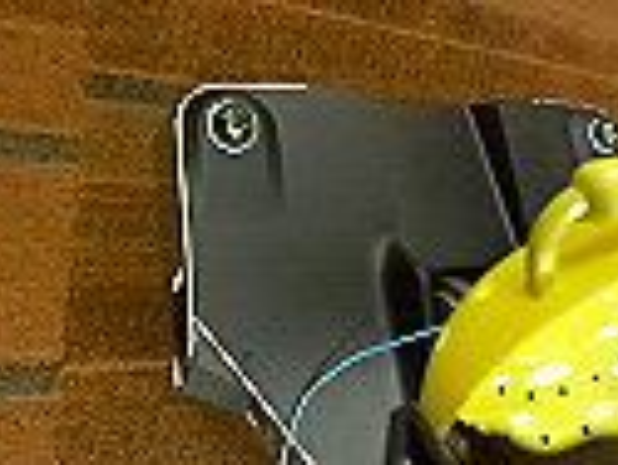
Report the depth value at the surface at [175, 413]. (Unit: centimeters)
~69.0 cm.
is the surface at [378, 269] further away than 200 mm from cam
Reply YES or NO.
YES.
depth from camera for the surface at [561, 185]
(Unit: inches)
~22.6 in.
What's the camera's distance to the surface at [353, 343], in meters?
~0.457 m.
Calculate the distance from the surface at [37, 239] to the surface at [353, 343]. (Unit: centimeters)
~49.6 cm.
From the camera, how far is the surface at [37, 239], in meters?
~0.676 m.
